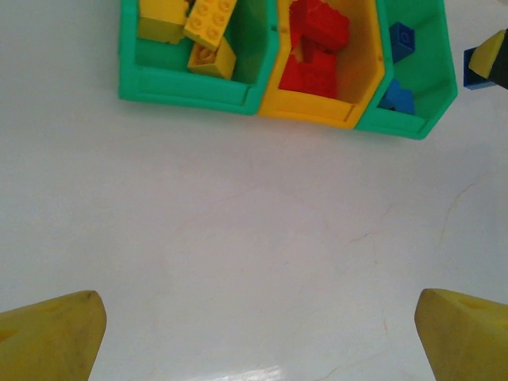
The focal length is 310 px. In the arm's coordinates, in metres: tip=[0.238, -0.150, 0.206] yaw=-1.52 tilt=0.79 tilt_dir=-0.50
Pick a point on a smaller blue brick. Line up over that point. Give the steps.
Smaller blue brick: pixel (402, 37)
Going straight down, the gripper lands at: (152, 274)
Offset right in the image: about 0.287 m
Offset up in the image: about 0.285 m
Image right, in the arm's axes = (cos(yaw), sin(yaw)) = (cos(-1.52), sin(-1.52)) = (0.051, -0.999)
Image up, in the arm's axes = (-sin(yaw), cos(yaw)) = (0.999, 0.051)
Move = offset right * image right + offset up * image up = 0.287 * (0.051, -0.999) + 0.285 * (0.999, 0.051) = (0.299, -0.272) m
Goal = tip + move = (0.238, -0.150) + (0.299, -0.272) = (0.537, -0.422) m
Length of the move = sqrt(0.299^2 + (-0.272)^2) = 0.404 m
Already lined up (within 0.02 m)? 0.404 >= 0.02, so no
